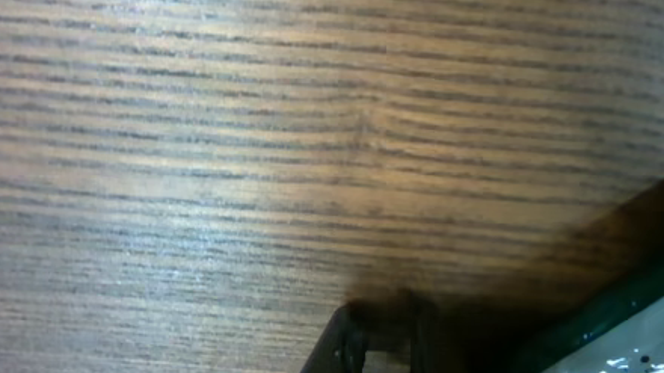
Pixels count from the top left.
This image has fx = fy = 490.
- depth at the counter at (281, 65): 7.9 cm
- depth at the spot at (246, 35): 7.7 cm
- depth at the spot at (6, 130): 9.0 cm
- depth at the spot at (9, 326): 11.1 cm
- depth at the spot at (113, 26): 8.0 cm
